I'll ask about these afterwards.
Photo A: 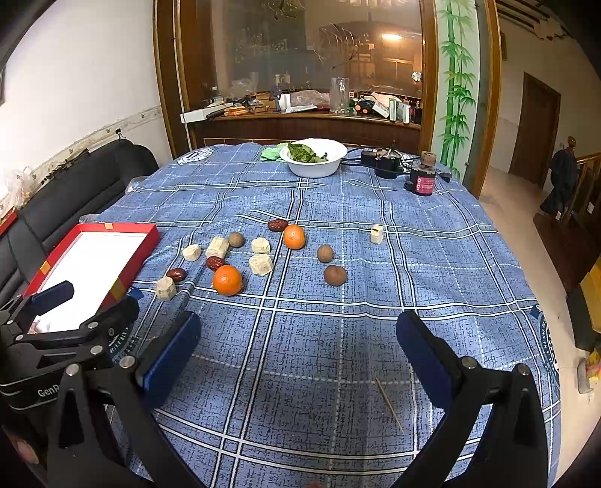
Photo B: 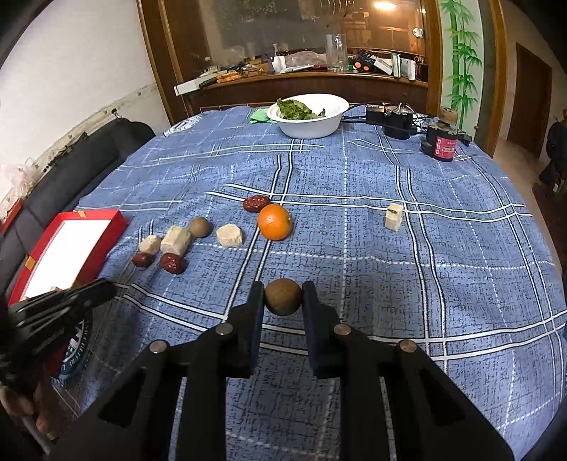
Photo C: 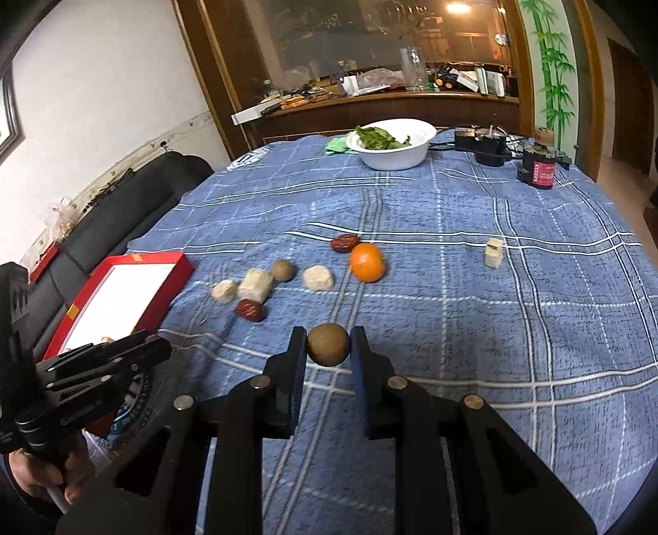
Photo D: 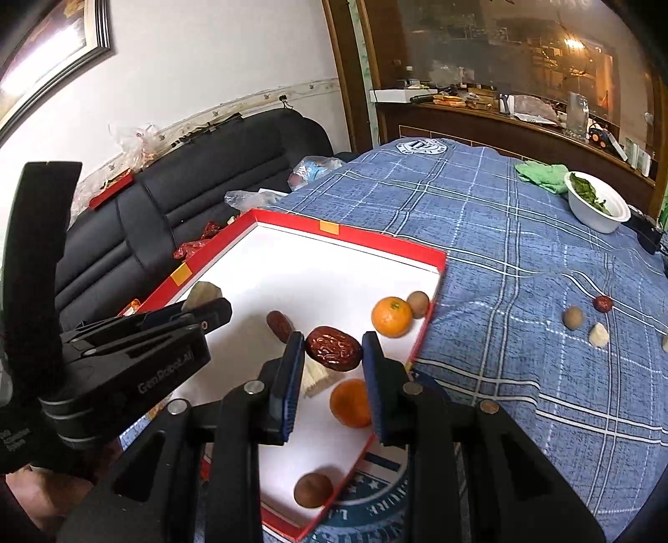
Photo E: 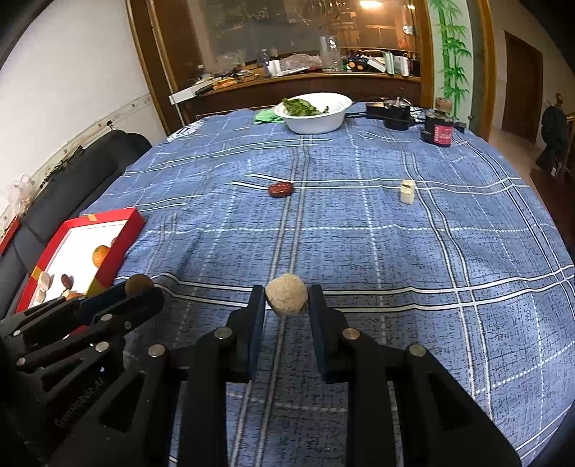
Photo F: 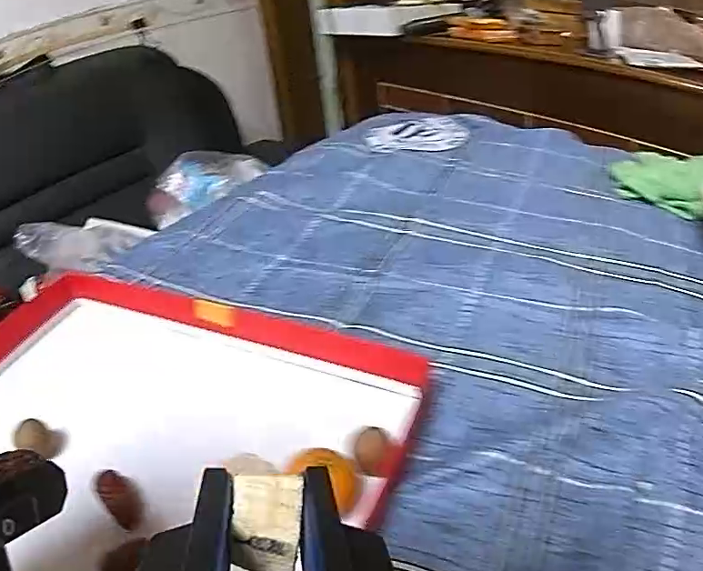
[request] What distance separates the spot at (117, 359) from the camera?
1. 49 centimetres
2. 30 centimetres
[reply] 2
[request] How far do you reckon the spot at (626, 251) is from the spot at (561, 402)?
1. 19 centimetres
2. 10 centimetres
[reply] 1
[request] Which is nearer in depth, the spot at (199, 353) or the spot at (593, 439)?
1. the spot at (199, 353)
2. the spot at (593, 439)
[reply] 2
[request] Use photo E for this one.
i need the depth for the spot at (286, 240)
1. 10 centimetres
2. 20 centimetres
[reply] 2
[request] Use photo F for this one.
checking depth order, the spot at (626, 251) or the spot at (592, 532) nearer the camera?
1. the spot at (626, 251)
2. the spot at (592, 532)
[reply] 2
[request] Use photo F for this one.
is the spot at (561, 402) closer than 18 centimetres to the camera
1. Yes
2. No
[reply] 2
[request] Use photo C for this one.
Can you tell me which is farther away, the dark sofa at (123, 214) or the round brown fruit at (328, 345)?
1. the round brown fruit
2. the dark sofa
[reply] 2
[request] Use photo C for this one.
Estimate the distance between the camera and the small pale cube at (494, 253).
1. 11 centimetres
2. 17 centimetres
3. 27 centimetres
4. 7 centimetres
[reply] 2
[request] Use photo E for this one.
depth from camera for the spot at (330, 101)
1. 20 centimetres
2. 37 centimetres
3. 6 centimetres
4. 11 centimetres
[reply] 2
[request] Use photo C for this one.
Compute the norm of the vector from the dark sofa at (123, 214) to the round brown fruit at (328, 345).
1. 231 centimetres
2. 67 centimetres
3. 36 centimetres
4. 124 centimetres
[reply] 4
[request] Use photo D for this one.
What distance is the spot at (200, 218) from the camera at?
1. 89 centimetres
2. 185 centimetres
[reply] 1
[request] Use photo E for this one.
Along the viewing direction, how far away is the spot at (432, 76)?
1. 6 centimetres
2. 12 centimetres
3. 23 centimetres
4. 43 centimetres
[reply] 4
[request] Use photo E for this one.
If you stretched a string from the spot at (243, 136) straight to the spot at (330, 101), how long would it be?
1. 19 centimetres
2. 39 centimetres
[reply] 1
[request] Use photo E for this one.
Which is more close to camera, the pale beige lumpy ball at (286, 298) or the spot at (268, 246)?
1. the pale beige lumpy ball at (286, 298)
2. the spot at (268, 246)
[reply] 1
